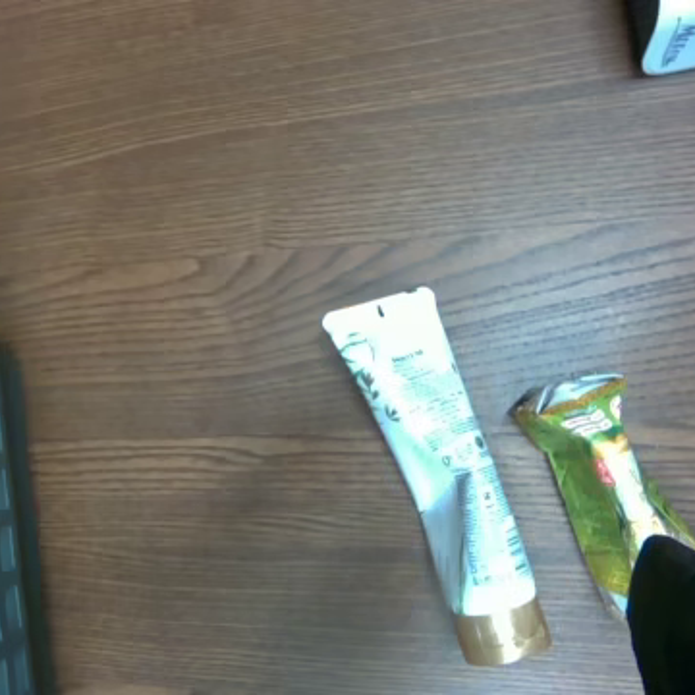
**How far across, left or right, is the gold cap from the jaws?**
11.3 centimetres right

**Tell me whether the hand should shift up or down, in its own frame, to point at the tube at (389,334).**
Down

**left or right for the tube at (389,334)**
Right

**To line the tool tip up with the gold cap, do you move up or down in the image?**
Down

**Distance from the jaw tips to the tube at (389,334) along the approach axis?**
26.9 centimetres

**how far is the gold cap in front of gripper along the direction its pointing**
15.6 centimetres

